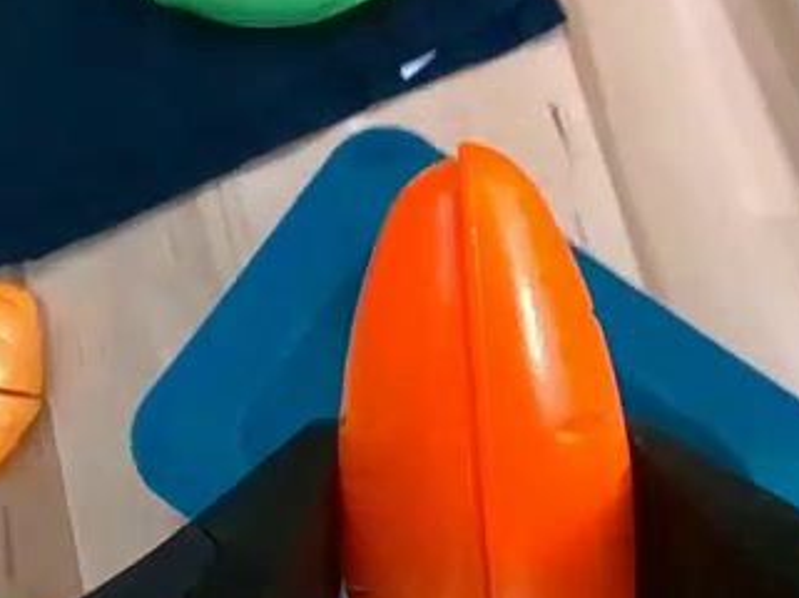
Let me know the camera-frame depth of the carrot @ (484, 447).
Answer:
81 mm
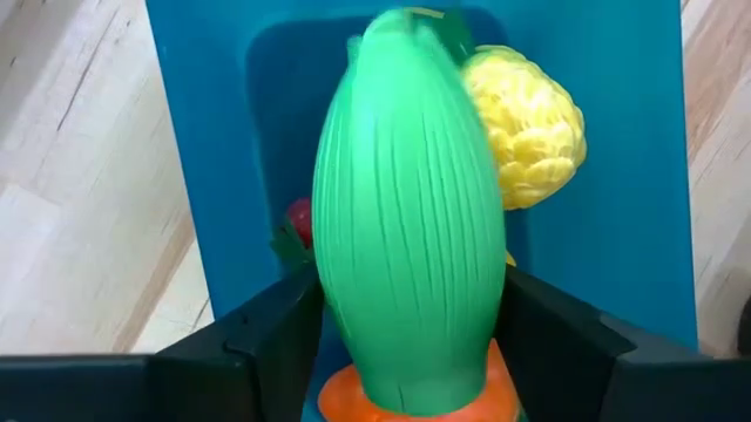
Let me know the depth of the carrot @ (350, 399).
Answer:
128 mm
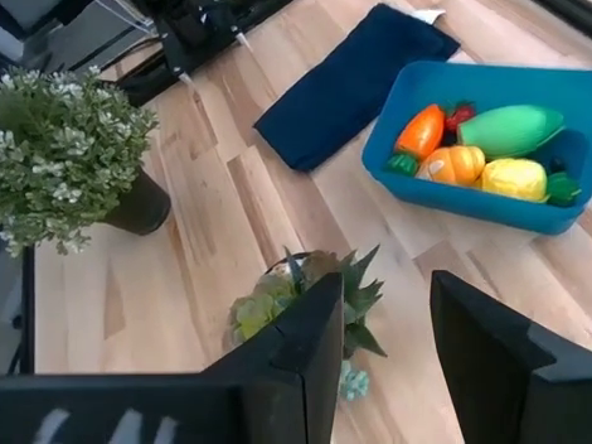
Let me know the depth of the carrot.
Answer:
397 mm
